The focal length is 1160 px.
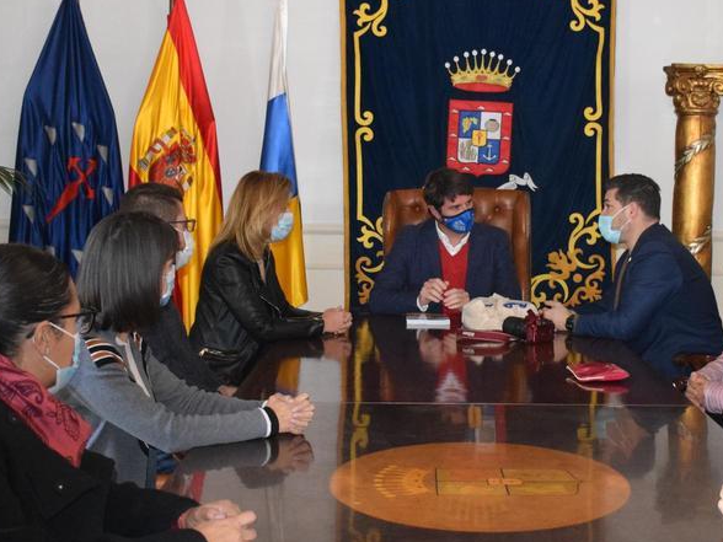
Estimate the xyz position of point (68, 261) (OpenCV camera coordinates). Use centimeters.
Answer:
(-141, -5, 578)

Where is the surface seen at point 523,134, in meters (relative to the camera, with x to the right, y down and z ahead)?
(0.83, -0.70, 5.86)

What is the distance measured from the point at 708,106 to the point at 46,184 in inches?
125

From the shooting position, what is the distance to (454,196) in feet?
14.8

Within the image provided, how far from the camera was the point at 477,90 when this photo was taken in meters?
5.84

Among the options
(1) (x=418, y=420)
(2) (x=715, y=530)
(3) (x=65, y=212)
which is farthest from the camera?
(3) (x=65, y=212)

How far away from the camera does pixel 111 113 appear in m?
5.79

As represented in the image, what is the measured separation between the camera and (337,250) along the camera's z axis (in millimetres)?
6007

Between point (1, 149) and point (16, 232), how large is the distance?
24.8 inches

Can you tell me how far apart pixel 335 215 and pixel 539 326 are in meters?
2.38

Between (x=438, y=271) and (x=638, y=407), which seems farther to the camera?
(x=438, y=271)

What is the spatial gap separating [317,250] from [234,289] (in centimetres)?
212

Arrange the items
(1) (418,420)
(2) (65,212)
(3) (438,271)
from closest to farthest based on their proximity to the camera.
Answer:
(1) (418,420) → (3) (438,271) → (2) (65,212)

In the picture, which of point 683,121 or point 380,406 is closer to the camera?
point 380,406

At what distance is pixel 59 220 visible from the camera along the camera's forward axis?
18.6 ft

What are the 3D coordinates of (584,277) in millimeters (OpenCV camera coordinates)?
(1145, 32, 5861)

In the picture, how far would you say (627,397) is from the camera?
2907mm

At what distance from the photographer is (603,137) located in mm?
5793

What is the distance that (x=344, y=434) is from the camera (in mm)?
2488

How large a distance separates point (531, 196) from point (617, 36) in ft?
3.08

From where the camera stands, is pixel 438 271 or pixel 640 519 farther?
pixel 438 271

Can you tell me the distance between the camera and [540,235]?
5853 mm

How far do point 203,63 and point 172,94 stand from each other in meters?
0.36
